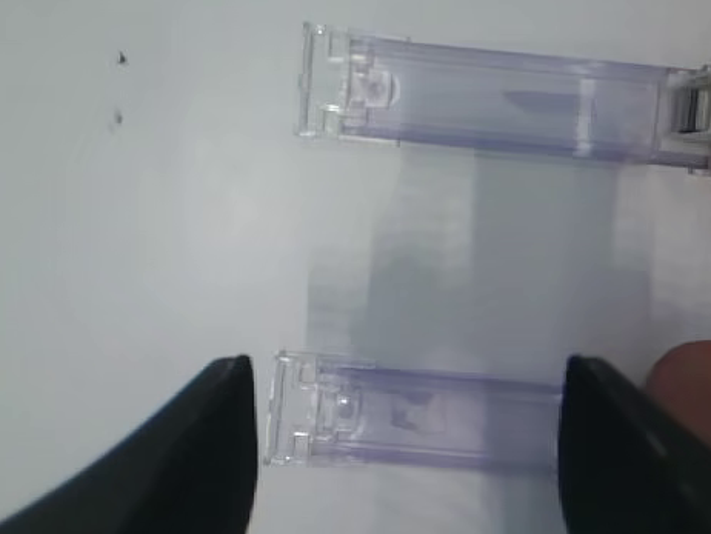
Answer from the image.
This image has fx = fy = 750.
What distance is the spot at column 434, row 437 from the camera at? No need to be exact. ~0.27 m
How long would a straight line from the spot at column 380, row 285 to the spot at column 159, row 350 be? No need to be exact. ~0.08 m
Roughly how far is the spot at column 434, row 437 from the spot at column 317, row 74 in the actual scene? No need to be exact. ~0.14 m
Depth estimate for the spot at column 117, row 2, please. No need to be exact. ~0.26 m
